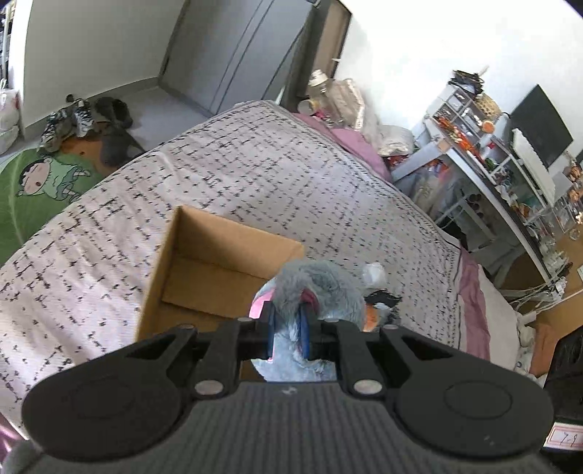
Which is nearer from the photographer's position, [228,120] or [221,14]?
[228,120]

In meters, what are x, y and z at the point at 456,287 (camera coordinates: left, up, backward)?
(-0.479, -0.126, -0.663)

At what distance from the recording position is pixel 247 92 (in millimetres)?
1246

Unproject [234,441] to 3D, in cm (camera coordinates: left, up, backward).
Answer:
(1.1, -3.9, -4.2)

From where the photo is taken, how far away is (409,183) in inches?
45.43

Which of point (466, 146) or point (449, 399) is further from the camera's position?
point (466, 146)

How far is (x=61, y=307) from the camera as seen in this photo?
0.719 ft

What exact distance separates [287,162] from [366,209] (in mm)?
214

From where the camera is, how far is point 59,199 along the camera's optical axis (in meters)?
0.694

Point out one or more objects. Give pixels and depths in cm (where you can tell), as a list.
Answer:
- open cardboard box [204,255]: 33.5 cm
- cluttered desk [510,182]: 90.8 cm
- green mat [40,182]
- patterned bedspread [255,175]: 50.9 cm

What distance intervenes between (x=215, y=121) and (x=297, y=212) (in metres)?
0.283

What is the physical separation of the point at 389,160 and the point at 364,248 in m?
0.611

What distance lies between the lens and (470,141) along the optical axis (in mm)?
870

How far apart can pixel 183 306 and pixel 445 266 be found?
2.208ft

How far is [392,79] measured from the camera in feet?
3.175

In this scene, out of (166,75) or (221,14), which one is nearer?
(221,14)

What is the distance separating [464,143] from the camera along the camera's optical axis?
33.45 inches

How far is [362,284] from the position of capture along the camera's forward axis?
17.89 inches
